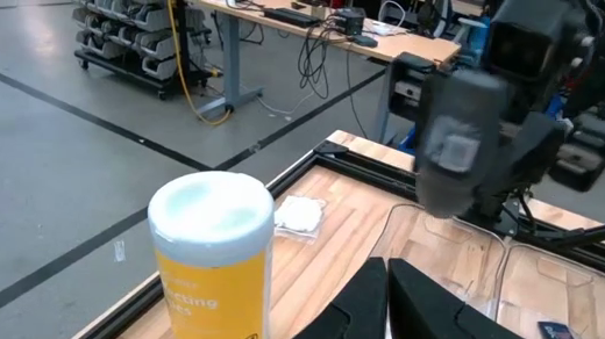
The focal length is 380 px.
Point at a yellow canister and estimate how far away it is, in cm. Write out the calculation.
Position in the image: (212, 207)
Edge pixels: (157, 259), (270, 259)
Size in pixels = 270 - 157 = 113 px
Actual size ≈ 9.4 cm
Depth = focal length * actual size / size in pixels = 380 * 9.4 / 113 = 31.6 cm
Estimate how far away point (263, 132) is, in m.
2.685
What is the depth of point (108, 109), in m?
2.552
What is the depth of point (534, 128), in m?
0.268
